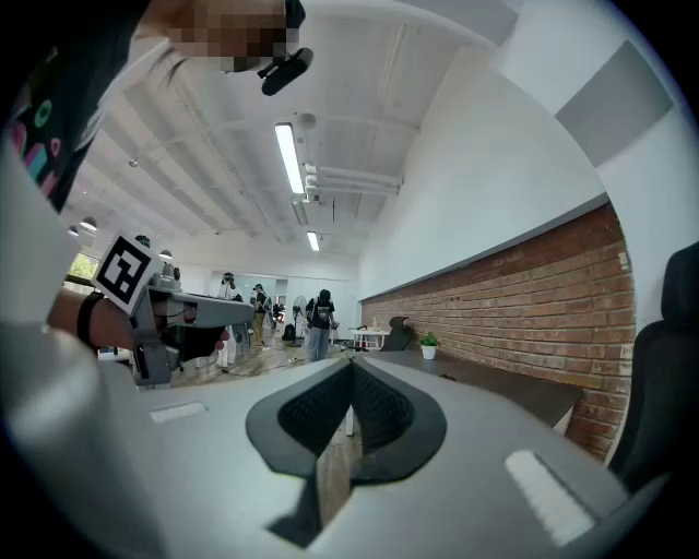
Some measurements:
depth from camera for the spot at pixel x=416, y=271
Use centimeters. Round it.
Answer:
Around 152 centimeters
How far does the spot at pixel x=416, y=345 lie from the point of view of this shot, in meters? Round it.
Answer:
Around 1.60 meters
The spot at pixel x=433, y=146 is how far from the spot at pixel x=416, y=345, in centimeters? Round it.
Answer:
Around 197 centimeters
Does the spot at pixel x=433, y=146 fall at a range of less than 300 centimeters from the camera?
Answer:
Yes
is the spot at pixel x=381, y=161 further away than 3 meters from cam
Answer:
No
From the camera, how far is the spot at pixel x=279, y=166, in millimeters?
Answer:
Around 2310 millimeters
